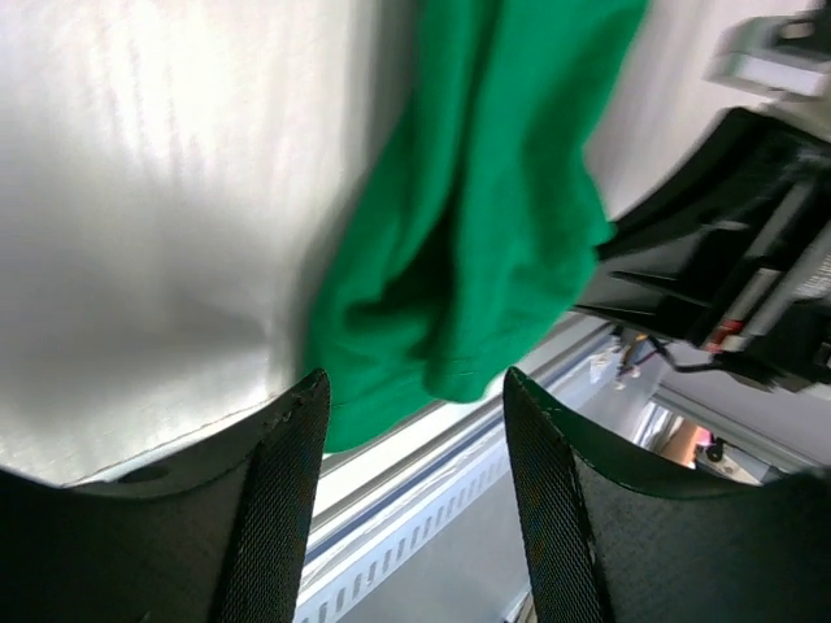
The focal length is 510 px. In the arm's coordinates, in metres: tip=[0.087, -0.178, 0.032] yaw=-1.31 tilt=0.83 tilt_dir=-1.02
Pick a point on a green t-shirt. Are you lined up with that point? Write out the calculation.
Green t-shirt: at (477, 227)
Spot straight below the gripper: (374, 341)
Offset right in the image ≈ 0.038 m
Offset up in the image ≈ 0.027 m
Image right, in the arm's axes = (cos(yaw), sin(yaw)) = (cos(-1.31), sin(-1.31)) = (0.258, -0.966)
Image up, in the arm's axes = (-sin(yaw), cos(yaw)) = (0.966, 0.258)
Move = offset right × image right + offset up × image up = 0.038 × (0.258, -0.966) + 0.027 × (0.966, 0.258) = (0.036, -0.030) m
Target = tip + move = (0.087, -0.178) + (0.036, -0.030) = (0.123, -0.208) m
Distance to move = √(0.036² + (-0.030)²) = 0.047 m
Lined up (within 0.02 m)? 0.047 ≥ 0.02, so no
